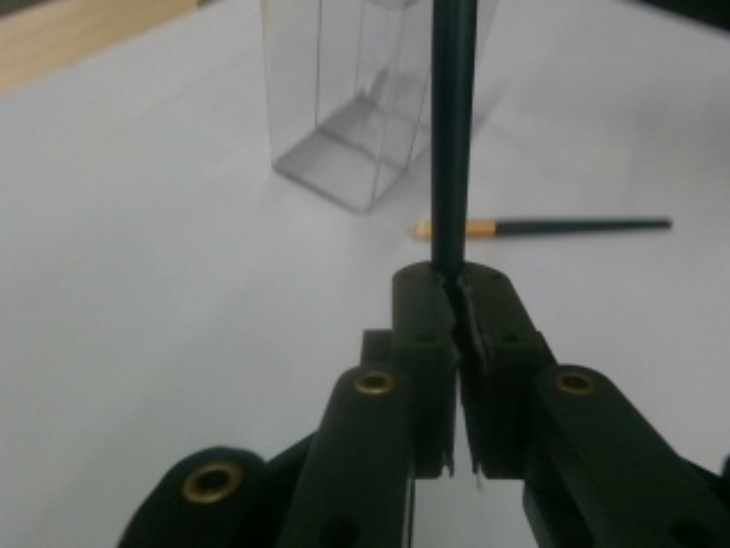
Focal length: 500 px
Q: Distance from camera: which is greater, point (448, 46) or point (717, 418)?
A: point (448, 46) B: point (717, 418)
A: B
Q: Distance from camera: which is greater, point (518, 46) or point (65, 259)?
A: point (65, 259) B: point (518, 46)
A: B
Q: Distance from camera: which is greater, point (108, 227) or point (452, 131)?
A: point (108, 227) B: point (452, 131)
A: A
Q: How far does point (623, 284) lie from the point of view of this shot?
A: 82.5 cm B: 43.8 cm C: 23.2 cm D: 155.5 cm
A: C
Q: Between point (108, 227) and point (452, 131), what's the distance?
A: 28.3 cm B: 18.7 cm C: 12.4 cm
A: B
